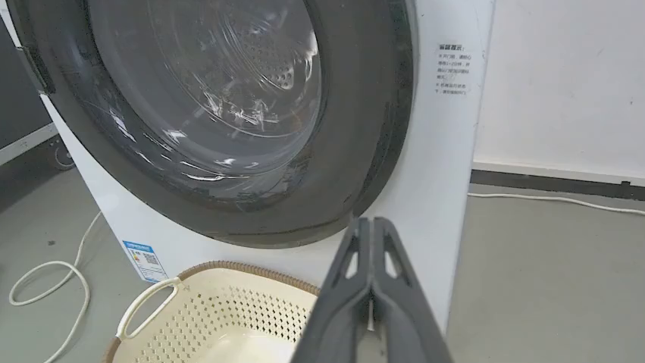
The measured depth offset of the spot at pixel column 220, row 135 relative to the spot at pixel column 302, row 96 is 93 mm.
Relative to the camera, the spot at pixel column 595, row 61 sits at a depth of 733 mm.
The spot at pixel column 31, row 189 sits 1256 mm from the camera.
